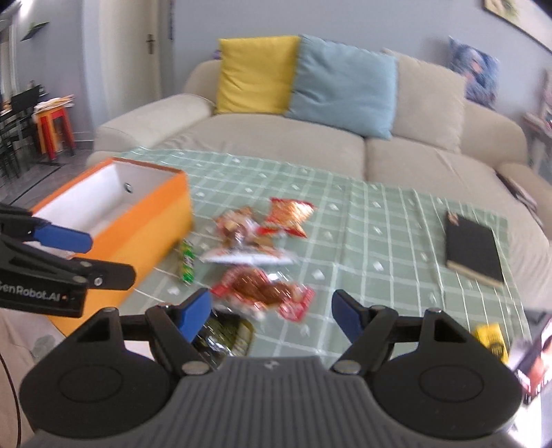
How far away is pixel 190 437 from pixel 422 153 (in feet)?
3.320

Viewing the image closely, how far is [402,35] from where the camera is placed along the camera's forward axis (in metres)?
0.913

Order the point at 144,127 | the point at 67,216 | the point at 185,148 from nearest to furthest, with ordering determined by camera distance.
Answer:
the point at 67,216 → the point at 185,148 → the point at 144,127

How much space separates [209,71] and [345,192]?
1.114 metres

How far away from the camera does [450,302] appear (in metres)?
0.333

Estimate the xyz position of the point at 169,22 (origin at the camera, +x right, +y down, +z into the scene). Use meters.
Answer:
(-1.135, -2.317, 1.971)

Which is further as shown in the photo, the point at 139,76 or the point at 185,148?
the point at 139,76

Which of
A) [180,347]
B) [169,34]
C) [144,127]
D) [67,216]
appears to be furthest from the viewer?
[169,34]

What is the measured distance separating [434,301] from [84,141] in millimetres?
2832

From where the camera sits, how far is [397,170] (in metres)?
0.687

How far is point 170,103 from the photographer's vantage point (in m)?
1.044

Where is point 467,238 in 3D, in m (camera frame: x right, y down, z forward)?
(0.422, 0.013, 0.443)

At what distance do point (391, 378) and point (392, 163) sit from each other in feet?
2.599

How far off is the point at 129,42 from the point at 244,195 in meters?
2.657

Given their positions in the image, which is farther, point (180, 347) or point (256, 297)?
point (256, 297)

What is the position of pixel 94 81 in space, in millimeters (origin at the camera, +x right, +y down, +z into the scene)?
(-1603, -1359, 1610)

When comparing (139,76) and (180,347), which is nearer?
(180,347)

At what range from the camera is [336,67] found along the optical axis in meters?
0.869

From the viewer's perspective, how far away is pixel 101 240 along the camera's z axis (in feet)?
0.866

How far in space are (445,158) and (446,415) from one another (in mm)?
1026

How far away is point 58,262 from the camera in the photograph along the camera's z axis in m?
0.099

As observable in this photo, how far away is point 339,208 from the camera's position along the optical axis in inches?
20.69

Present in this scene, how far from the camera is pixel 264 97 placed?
1048 millimetres
